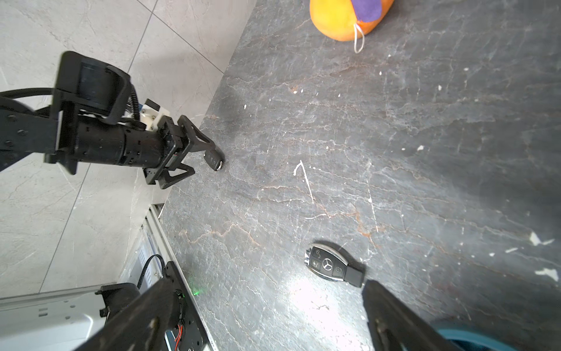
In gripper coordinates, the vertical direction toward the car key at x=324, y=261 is down.
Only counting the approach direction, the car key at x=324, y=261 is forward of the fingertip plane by 11.5 centimeters.
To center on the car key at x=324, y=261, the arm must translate right.
